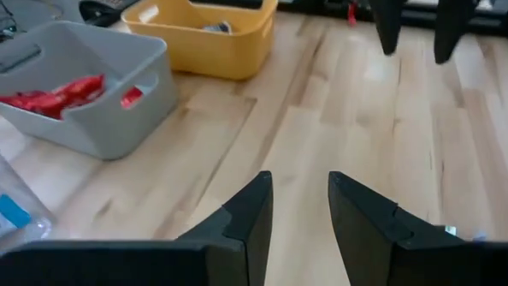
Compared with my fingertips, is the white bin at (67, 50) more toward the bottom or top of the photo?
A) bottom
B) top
B

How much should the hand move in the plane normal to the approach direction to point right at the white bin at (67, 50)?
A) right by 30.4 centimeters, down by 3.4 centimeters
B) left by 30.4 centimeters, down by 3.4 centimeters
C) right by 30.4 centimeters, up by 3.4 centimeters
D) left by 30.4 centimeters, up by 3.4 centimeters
D

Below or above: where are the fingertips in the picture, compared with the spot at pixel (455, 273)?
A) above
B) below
A

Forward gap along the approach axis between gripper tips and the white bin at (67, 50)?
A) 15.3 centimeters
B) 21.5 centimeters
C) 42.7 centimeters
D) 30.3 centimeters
D

